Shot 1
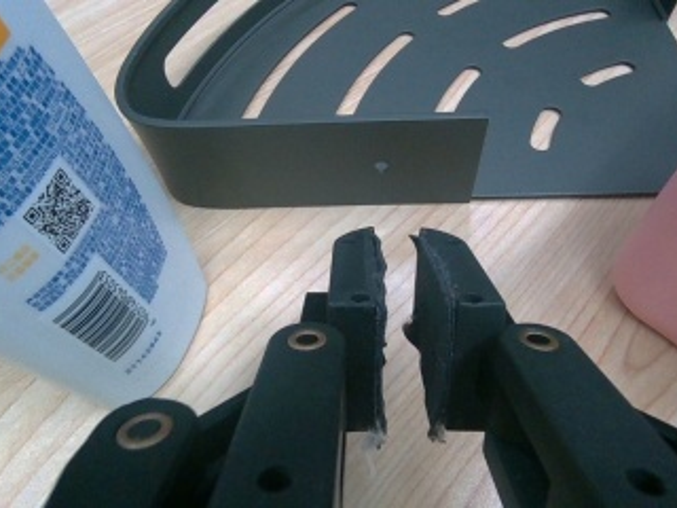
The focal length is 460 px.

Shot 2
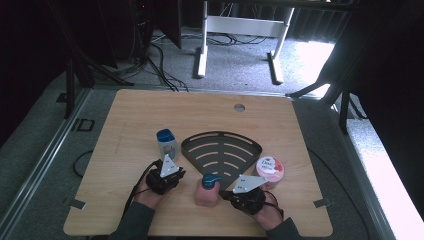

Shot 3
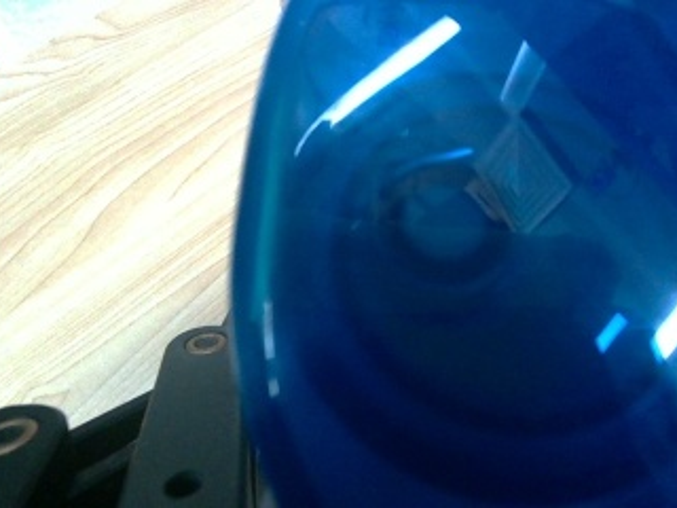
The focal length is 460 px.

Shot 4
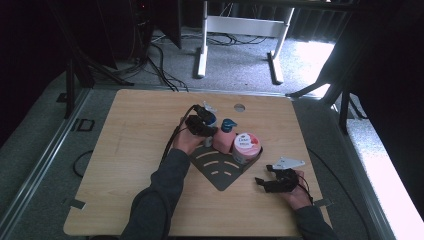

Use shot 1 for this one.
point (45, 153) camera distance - 8.5 centimetres.
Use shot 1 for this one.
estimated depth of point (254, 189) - 16.6 centimetres.
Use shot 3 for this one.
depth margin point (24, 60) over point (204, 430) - 21.2 centimetres.
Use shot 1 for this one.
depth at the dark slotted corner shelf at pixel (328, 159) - 15.2 centimetres.
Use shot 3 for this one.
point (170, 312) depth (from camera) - 20.4 centimetres.
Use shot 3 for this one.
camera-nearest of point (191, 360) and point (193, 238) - Point (191, 360).
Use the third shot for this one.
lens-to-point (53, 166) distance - 24.0 centimetres.
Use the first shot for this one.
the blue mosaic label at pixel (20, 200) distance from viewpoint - 8.2 centimetres.
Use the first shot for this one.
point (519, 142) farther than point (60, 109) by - 9.0 centimetres.
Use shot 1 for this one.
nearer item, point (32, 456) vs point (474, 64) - Point (32, 456).
